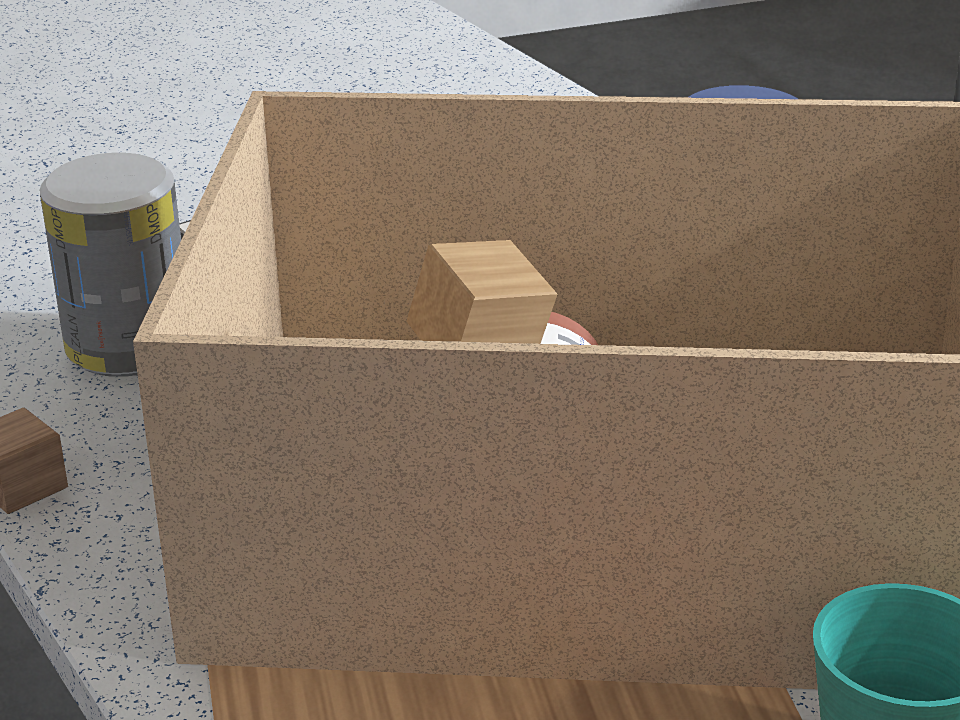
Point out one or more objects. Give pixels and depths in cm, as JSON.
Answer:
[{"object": "block", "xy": [480, 295], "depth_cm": 82.9}]

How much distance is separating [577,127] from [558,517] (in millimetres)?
262

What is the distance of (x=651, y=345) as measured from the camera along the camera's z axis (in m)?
1.012

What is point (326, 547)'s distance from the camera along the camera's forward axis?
2.573ft

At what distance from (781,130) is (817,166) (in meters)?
0.028

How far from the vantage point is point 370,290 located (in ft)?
3.309

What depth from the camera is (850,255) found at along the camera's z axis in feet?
3.195

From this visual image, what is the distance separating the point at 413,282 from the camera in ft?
3.293

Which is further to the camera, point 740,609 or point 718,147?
point 718,147

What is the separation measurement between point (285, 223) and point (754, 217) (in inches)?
9.97

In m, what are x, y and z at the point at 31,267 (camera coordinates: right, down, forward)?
(-0.286, -0.059, 1.157)

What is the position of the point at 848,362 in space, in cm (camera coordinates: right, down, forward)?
(14.5, 0.1, 71.6)

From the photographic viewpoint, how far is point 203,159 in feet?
4.241

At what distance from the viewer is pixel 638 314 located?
1003mm

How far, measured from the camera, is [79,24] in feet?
5.013

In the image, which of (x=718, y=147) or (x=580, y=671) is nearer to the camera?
(x=580, y=671)

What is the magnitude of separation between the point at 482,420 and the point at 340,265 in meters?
0.280

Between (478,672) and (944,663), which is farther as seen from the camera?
(478,672)
